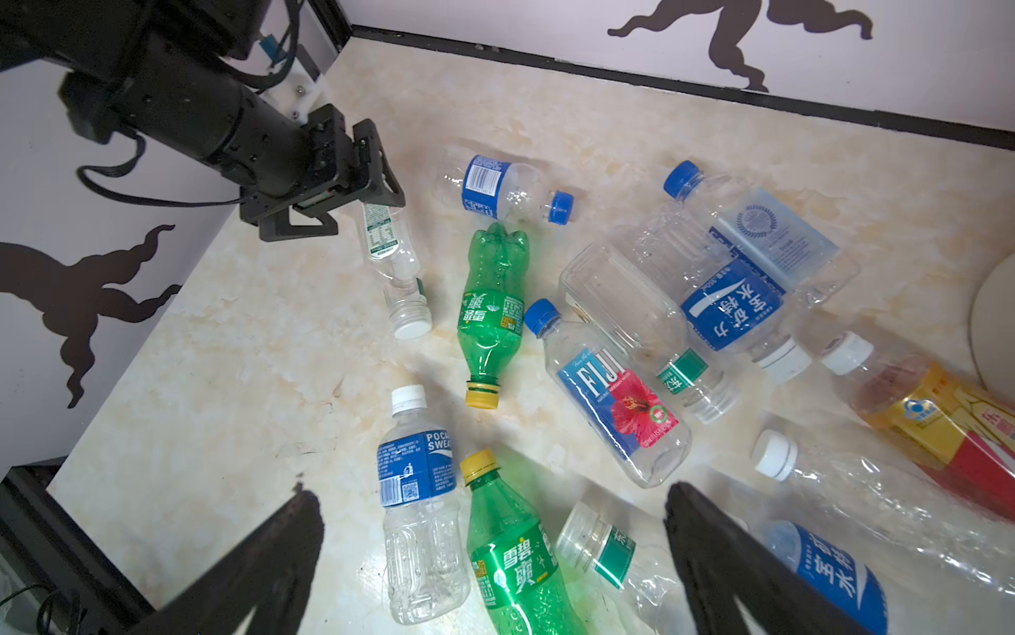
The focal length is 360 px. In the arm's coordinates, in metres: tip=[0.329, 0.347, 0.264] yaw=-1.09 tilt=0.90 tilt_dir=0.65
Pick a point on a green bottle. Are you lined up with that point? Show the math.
Green bottle: at (509, 545)
Spot straight below the gripper: (549, 478)
Gap right in the picture: about -0.028 m
Gap up in the picture: about -0.040 m
Picture right, in the arm's axes = (cos(yaw), sin(yaw)) = (cos(-1.09), sin(-1.09)) = (0.462, -0.887)
Picture up, in the arm's axes = (-sin(yaw), cos(yaw)) = (0.887, 0.462)
Move = gap right * picture right + gap up * picture up = -0.028 * (0.462, -0.887) + (-0.040) * (0.887, 0.462) = (-0.048, 0.006) m
New position = tip + move = (0.329, 0.347) + (-0.048, 0.006) = (0.281, 0.353) m
Distance to move = sqrt((-0.048)^2 + 0.006^2) = 0.048 m
Lined up (within 0.02 m)? 0.048 >= 0.02, so no
